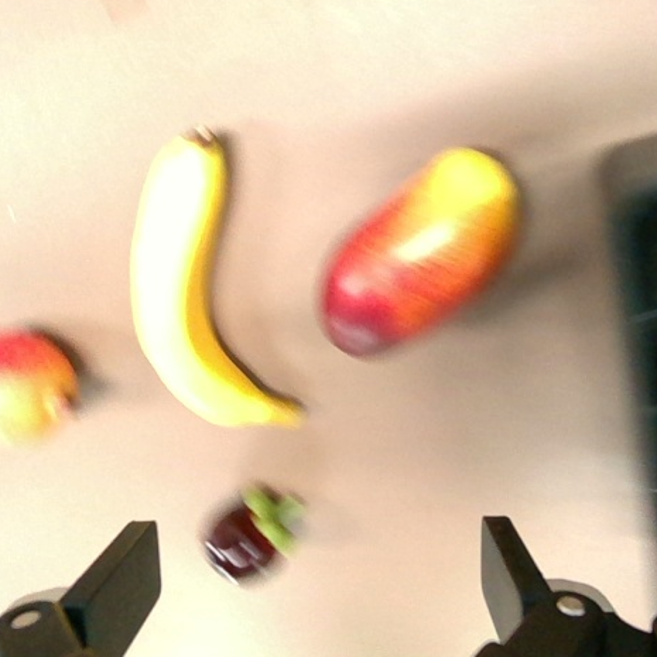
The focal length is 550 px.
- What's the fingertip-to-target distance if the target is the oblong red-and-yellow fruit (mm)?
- About 129 millimetres from the oblong red-and-yellow fruit.
